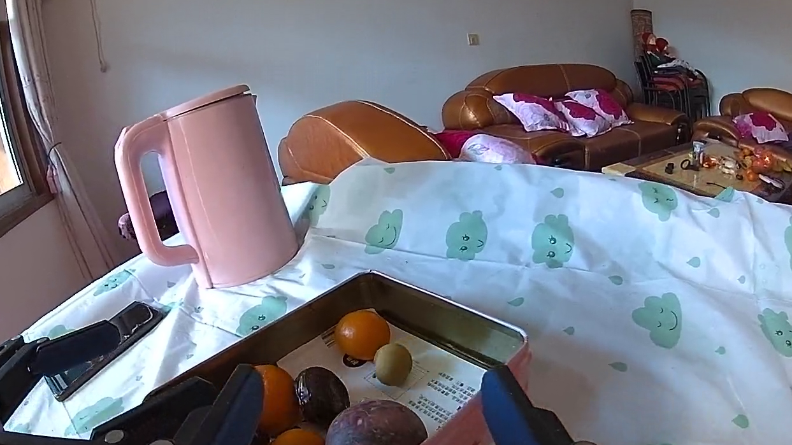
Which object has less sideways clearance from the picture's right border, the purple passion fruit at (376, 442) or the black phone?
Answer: the purple passion fruit
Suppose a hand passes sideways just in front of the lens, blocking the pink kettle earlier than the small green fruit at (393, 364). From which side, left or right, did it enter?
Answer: left
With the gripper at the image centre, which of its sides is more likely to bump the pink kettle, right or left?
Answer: left
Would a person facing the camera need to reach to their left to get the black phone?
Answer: no
